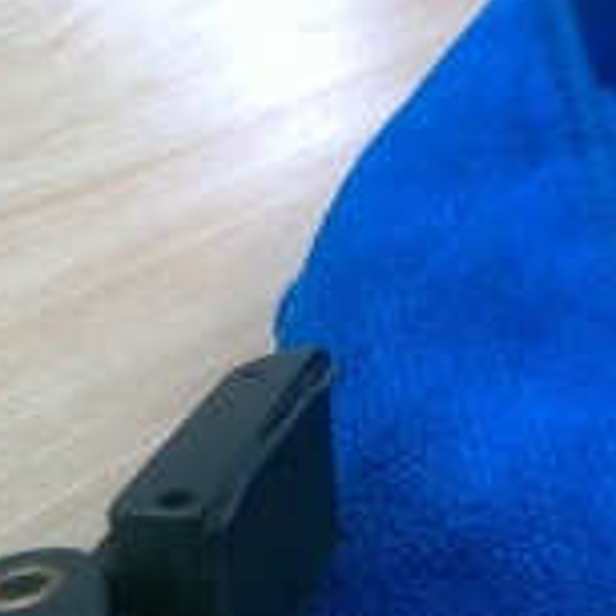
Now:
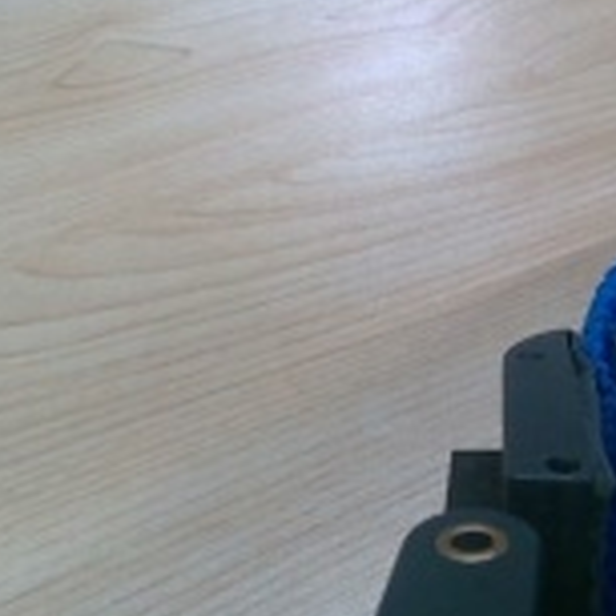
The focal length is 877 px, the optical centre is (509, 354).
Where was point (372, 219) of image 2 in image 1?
out of view
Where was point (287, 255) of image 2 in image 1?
out of view
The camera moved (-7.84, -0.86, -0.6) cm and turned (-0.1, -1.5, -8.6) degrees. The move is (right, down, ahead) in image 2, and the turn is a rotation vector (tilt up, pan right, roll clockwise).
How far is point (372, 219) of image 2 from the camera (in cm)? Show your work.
Match in image 1: out of view, so can't triangulate
Depth ≈ 18.8 cm
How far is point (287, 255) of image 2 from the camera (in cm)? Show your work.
Match in image 1: out of view, so can't triangulate
Depth ≈ 17.8 cm
